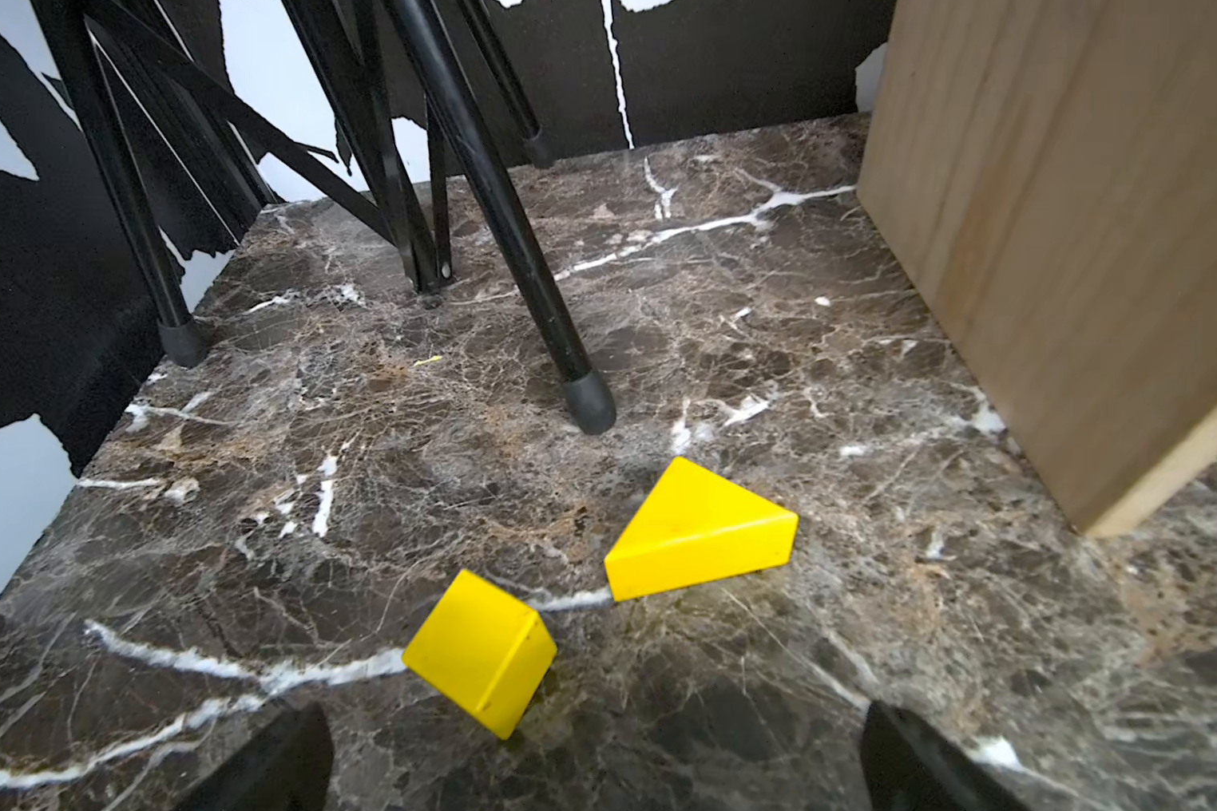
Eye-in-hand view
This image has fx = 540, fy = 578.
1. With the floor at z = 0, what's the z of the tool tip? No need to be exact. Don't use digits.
six centimetres
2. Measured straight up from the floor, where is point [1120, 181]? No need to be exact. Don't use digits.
eight centimetres
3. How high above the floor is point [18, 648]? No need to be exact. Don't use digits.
zero centimetres
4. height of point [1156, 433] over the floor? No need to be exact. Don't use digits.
four centimetres
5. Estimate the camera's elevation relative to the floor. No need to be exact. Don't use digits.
seventeen centimetres
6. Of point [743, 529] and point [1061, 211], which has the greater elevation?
point [1061, 211]
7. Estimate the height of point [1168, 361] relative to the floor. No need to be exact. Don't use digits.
six centimetres
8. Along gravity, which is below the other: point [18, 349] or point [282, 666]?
point [282, 666]
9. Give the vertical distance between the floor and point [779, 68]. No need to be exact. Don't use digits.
two centimetres
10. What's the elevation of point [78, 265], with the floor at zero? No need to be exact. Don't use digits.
three centimetres
